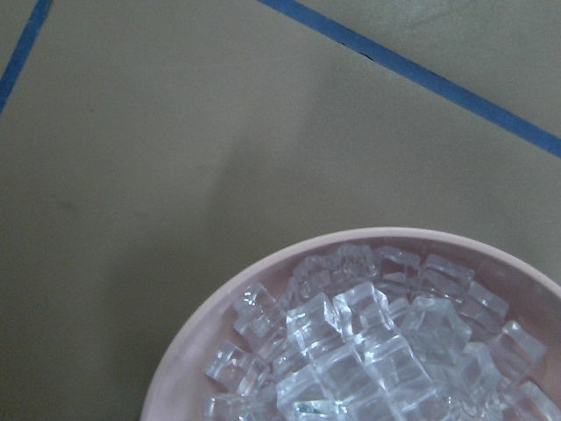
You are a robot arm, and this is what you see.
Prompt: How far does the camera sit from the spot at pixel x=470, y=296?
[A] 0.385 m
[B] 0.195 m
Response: B

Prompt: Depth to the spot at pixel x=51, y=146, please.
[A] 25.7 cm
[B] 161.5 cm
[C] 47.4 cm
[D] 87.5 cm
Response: A

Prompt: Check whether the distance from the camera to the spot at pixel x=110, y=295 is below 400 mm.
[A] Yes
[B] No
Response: A

